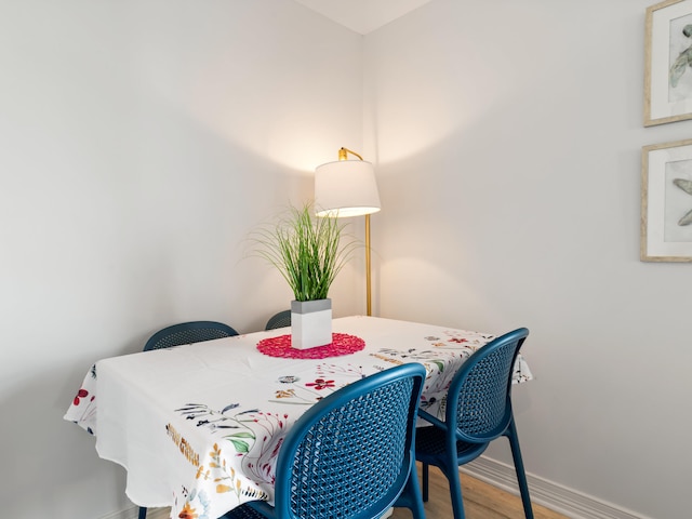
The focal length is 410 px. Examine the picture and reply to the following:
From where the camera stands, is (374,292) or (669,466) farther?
(374,292)

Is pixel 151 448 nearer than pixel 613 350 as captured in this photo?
Yes

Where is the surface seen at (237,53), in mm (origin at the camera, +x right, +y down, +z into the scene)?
(-539, -1023, 2057)

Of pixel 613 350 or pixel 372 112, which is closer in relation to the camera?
pixel 613 350

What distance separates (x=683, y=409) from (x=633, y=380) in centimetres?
17

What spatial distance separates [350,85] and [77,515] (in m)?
2.56

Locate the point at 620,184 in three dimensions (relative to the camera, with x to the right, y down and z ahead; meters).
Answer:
(1.08, -0.30, 1.64)

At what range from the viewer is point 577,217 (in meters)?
1.76

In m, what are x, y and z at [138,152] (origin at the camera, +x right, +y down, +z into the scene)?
(-0.87, -0.45, 1.74)

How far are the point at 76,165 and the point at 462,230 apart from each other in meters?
1.76

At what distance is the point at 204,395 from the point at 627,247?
5.33 feet

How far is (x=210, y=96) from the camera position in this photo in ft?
6.42

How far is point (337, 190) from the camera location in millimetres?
2033

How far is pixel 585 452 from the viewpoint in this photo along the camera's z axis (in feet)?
5.81

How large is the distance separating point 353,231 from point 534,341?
1.24 meters

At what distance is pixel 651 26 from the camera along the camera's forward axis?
1.54 m

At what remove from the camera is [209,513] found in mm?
808

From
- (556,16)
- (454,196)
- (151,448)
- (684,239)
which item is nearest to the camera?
(151,448)

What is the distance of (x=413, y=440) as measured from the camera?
3.87 feet

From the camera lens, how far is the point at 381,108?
2.58 m

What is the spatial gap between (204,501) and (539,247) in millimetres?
1663

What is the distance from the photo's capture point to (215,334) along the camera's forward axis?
6.24ft

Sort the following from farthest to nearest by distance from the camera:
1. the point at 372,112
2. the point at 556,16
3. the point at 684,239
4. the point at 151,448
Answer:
1. the point at 372,112
2. the point at 556,16
3. the point at 684,239
4. the point at 151,448
